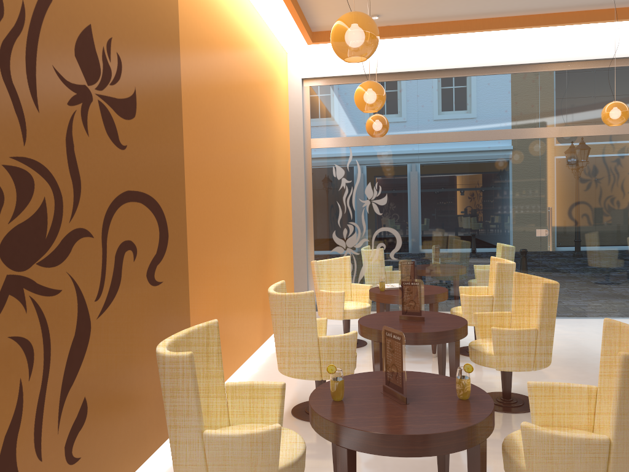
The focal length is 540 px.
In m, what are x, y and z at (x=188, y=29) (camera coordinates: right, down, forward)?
(-0.95, -1.56, 4.11)

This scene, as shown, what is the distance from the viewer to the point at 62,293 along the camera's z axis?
8.27 ft

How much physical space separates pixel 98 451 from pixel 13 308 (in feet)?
3.30

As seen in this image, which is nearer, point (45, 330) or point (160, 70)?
point (45, 330)

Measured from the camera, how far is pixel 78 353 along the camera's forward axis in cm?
264

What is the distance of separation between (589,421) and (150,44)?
3312 millimetres

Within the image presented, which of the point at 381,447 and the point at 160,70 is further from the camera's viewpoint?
the point at 160,70

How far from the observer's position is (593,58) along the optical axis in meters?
7.24

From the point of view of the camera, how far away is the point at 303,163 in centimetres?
790

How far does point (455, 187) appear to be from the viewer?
768 cm

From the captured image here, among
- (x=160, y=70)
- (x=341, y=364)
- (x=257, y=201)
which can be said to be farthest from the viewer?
(x=257, y=201)

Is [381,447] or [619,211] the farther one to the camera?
[619,211]

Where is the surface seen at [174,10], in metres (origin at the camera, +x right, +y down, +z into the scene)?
(-0.99, -1.60, 3.86)

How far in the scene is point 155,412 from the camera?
11.3 feet

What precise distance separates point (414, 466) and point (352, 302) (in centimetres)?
336

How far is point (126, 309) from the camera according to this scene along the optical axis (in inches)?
122

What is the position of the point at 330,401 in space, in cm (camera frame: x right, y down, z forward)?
(7, 79, 259)

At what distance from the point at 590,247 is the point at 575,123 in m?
1.70

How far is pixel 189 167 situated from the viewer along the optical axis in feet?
13.4

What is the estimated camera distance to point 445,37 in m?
7.37

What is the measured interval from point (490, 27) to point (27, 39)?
612 centimetres

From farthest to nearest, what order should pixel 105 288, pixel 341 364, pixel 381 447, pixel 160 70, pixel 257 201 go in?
pixel 257 201, pixel 341 364, pixel 160 70, pixel 105 288, pixel 381 447

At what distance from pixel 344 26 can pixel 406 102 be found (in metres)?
4.72
